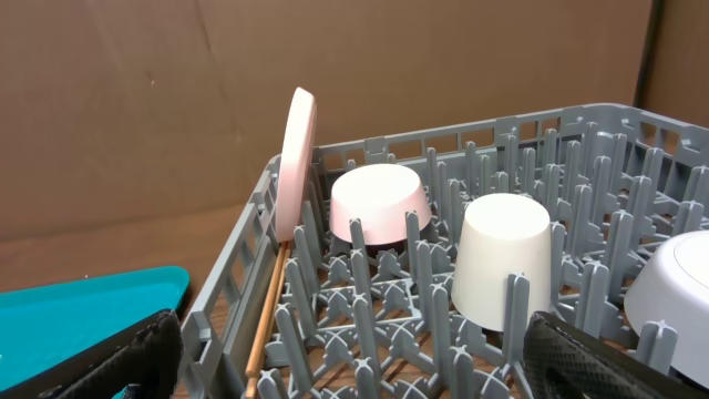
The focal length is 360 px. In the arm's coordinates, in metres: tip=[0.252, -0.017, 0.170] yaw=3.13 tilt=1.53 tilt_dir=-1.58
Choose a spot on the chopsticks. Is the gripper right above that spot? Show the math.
Chopsticks: at (265, 323)
Spot straight below the gripper: below the image
Error right in the image ≈ -0.100 m
Error up in the image ≈ 0.159 m
Image right, in the arm's axes = (cos(yaw), sin(yaw)) = (cos(3.13), sin(3.13)) = (-1.000, 0.012)
Image up, in the arm's axes = (-sin(yaw), cos(yaw)) = (-0.012, -1.000)
Move = error right · image right + error up · image up = -0.100 · (-1.000, 0.012) + 0.159 · (-0.012, -1.000) = (0.098, -0.160) m
Goal = tip + move = (0.252, -0.017) + (0.098, -0.160) = (0.350, -0.177) m
Length of the move = √(0.098² + (-0.160)²) = 0.188 m
Lined up (within 0.02 m)? 0.188 ≥ 0.02, so no
